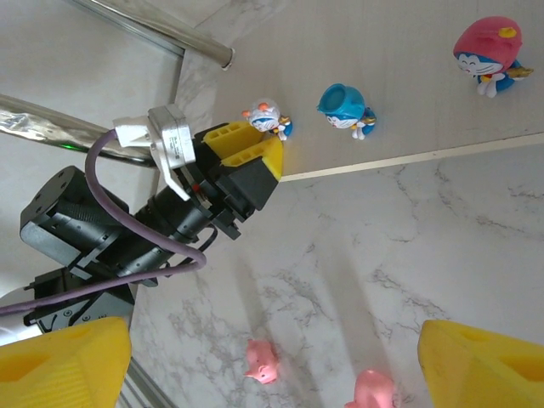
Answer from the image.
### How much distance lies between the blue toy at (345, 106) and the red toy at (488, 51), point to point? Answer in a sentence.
They're about 8.4 cm apart.

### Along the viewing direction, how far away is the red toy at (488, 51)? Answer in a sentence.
The camera is 16.4 cm from the red toy at (488, 51).

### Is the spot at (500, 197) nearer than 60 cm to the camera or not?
yes

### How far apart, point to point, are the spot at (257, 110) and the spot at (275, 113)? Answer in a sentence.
It's about 1.7 cm.

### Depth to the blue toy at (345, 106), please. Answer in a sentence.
I'd say 22.5 cm.

